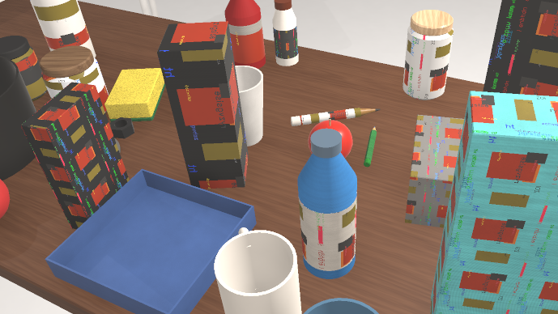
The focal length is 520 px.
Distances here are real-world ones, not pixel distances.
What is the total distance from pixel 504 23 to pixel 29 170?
2.319ft

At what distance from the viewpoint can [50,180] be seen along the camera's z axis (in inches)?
24.65

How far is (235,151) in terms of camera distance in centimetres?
67.5

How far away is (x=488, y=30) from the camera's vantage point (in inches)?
90.53

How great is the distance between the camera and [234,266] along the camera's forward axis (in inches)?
20.37

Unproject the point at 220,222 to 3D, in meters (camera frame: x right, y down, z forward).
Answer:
(-0.074, 0.084, 0.663)

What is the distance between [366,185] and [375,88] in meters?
0.244

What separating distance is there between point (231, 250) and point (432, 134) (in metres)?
0.303

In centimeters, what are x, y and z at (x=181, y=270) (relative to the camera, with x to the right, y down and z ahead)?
(-11.3, 13.3, 61.0)

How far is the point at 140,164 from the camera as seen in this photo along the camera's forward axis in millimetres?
771

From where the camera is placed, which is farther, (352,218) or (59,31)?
(59,31)

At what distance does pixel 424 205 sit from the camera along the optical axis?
0.613 m

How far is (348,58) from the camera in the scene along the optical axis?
965 millimetres

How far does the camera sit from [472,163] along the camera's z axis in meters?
0.363

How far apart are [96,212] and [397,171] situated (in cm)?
39.9

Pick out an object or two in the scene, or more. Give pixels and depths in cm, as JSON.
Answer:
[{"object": "box", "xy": [77, 151], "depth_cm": 61.8}, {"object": "bottle", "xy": [285, 32], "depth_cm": 91.7}, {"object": "nut", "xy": [122, 128], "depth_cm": 81.6}, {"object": "mug", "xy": [263, 311], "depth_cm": 46.2}]
